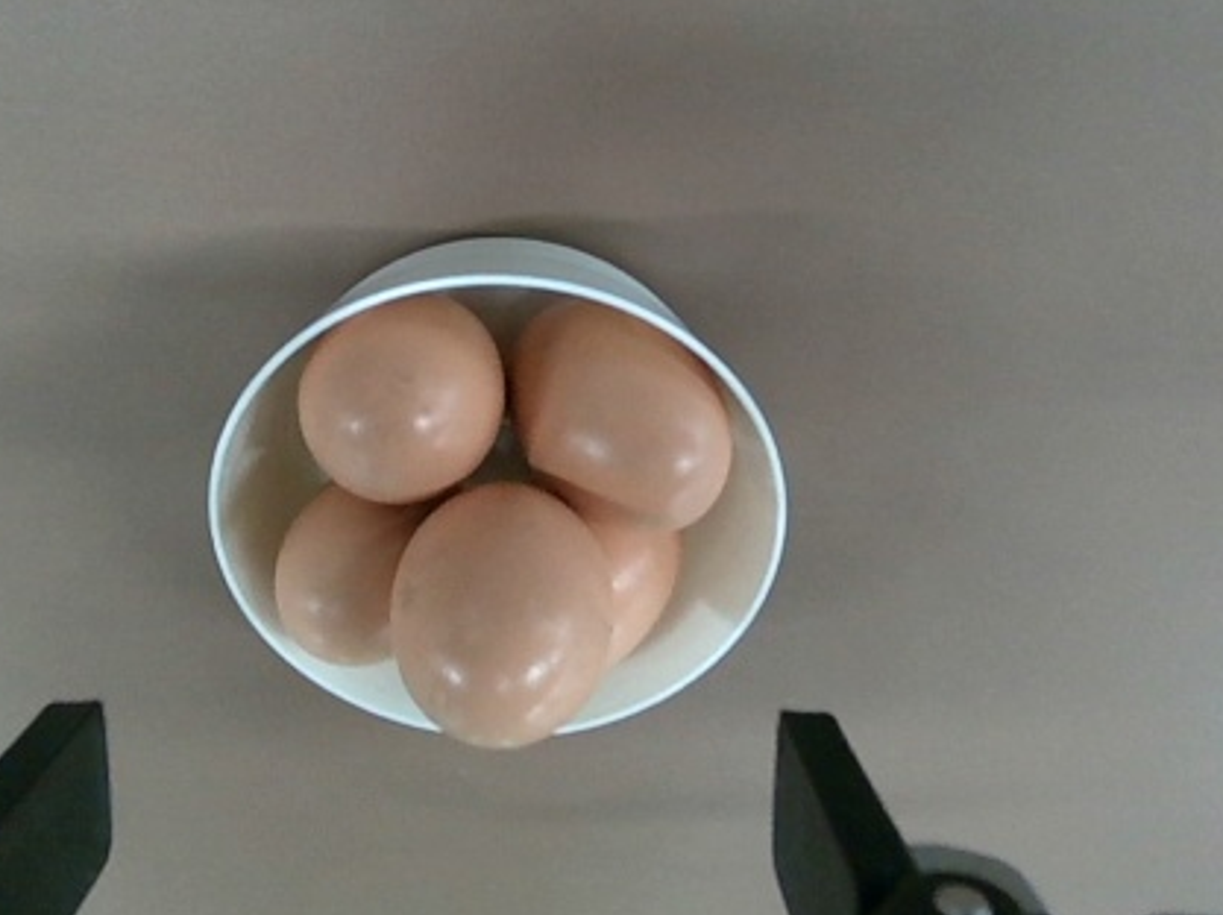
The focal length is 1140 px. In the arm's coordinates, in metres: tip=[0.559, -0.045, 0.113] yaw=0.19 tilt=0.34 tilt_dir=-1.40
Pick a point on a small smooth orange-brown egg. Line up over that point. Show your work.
Small smooth orange-brown egg: pixel (406, 382)
Going straight down, the gripper lands at: (467, 517)
Offset right in the picture ≈ -0.011 m
Offset up in the picture ≈ 0.021 m
Picture right, in the arm's axes = (cos(yaw), sin(yaw)) = (cos(0.19), sin(0.19)) = (0.982, 0.189)
Picture up, in the arm's axes = (-sin(yaw), cos(yaw)) = (-0.189, 0.982)
Move = offset right × picture right + offset up × picture up = -0.011 × (0.982, 0.189) + 0.021 × (-0.189, 0.982) = (-0.015, 0.019) m
Target = tip + move = (0.559, -0.045) + (-0.015, 0.019) = (0.544, -0.026) m
Length of the move = √((-0.015)² + 0.019²) = 0.024 m
Lined up already (within 0.02 m)? 0.024 ≥ 0.02, so no
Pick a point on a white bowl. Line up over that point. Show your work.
White bowl: pixel (262, 479)
Going straight down, the gripper lands at: (467, 517)
Offset right in the picture ≈ -0.047 m
Offset up in the picture ≈ -0.014 m, ignoring height (the point only appears above the landing spot because of the viewpoint)
Picture right, in the arm's axes = (cos(yaw), sin(yaw)) = (cos(0.19), sin(0.19)) = (0.982, 0.189)
Picture up, in the arm's axes = (-sin(yaw), cos(yaw)) = (-0.189, 0.982)
Move = offset right × picture right + offset up × picture up = -0.047 × (0.982, 0.189) + (-0.014) × (-0.189, 0.982) = (-0.044, -0.023) m
Target = tip + move = (0.559, -0.045) + (-0.044, -0.023) = (0.515, -0.068) m
Length of the move = √((-0.044)² + (-0.023)²) = 0.050 m
Lined up already (within 0.02 m)? 0.050 ≥ 0.02, so no
